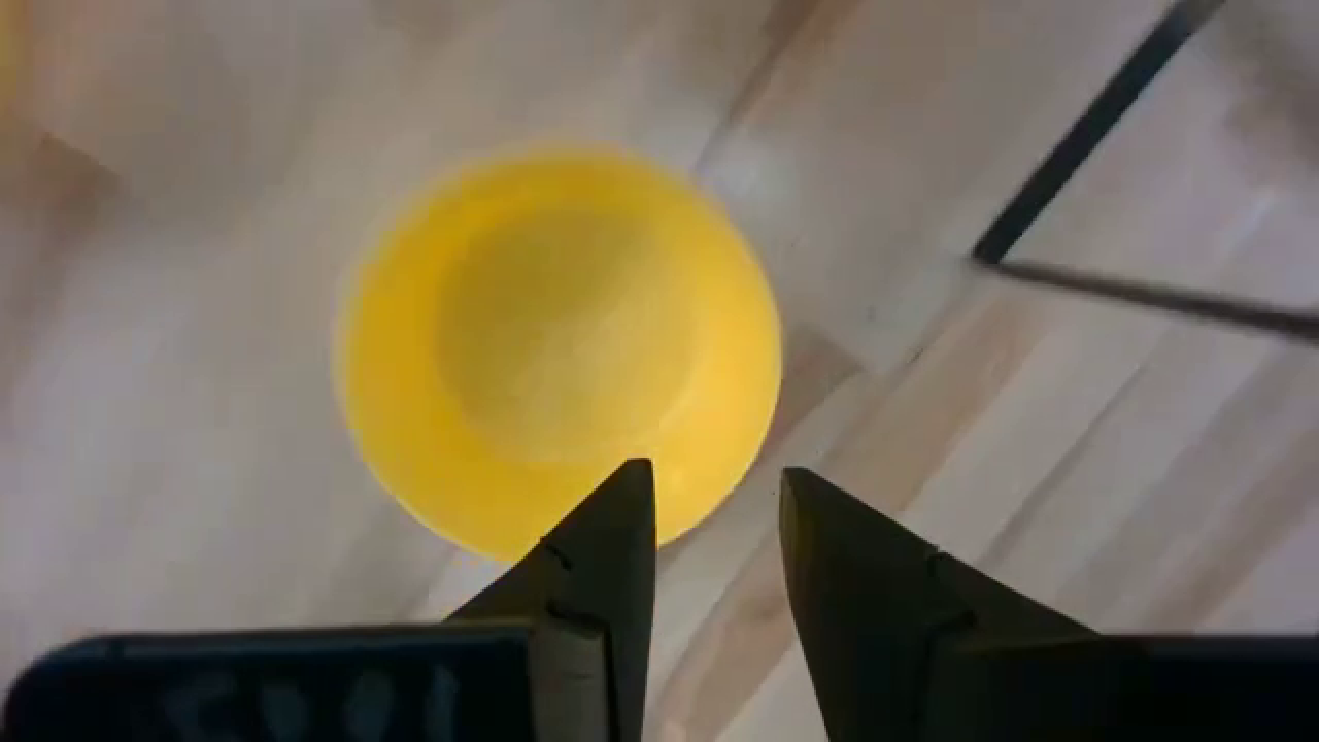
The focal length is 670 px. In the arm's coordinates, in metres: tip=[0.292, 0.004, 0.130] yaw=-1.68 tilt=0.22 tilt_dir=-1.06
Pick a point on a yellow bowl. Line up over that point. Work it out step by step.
Yellow bowl: at (559, 349)
Where the gripper would land: (633, 355)
Offset right in the picture ~ -0.025 m
Offset up in the picture ~ 0.003 m
Picture right, in the arm's axes = (cos(yaw), sin(yaw)) = (cos(-1.68), sin(-1.68)) = (-0.109, -0.994)
Picture up, in the arm's axes = (-sin(yaw), cos(yaw)) = (0.994, -0.109)
Move = offset right * picture right + offset up * picture up = -0.025 * (-0.109, -0.994) + 0.003 * (0.994, -0.109) = (0.006, 0.025) m
Target = tip + move = (0.292, 0.004) + (0.006, 0.025) = (0.298, 0.029) m
Length of the move = sqrt(0.006**2 + 0.025**2) = 0.026 m
Lined up to begin with (within 0.02 m)? 0.026 >= 0.02, so no
